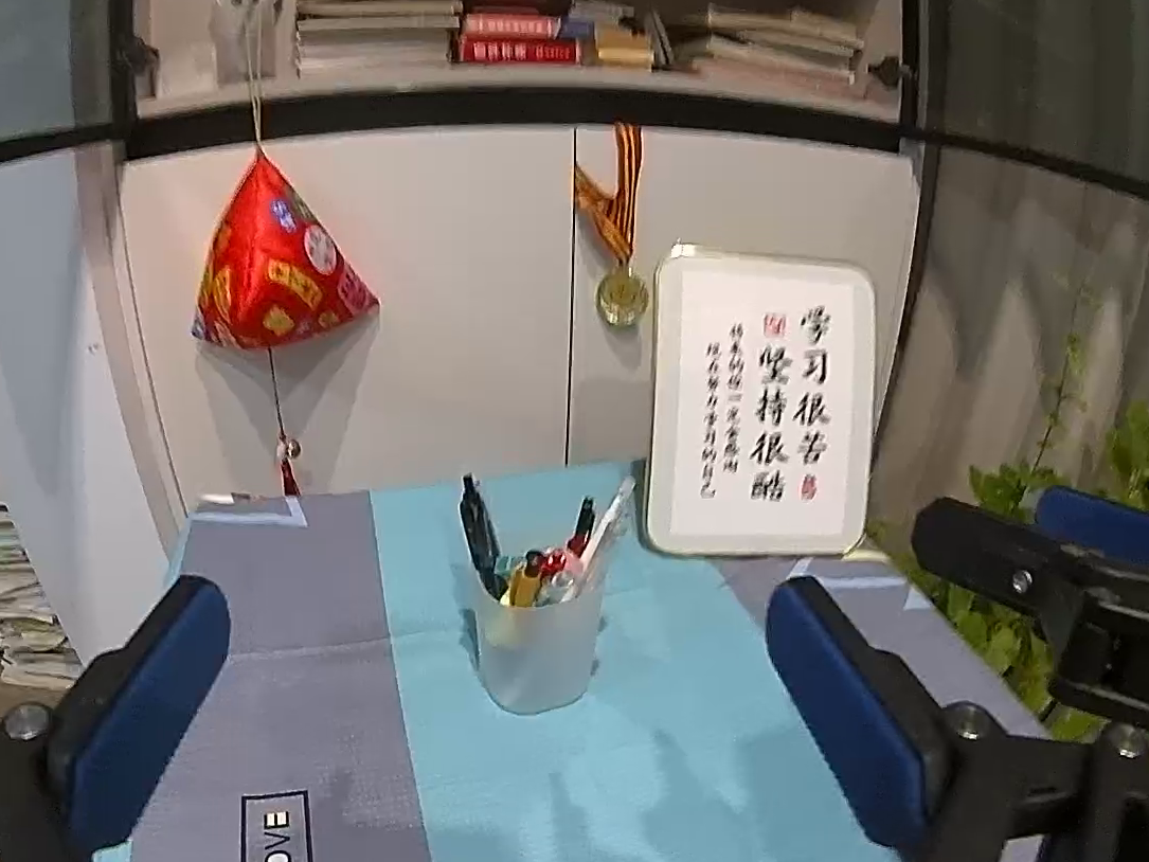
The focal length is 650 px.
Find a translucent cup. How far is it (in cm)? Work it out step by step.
Position in the image: (534, 654)
Edge pixels: (476, 644), (595, 641)
Size in the image = √((595 - 476)² + (644 - 641)²) = 119 px
Actual size ≈ 6.8 cm
Distance = focal length · actual size / size in the image = 650 · 6.8 / 119 = 37.1 cm
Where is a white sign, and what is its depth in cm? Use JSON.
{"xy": [764, 348], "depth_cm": 48.7}
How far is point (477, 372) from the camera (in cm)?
78.4
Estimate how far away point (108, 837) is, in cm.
6.0
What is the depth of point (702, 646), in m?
0.41
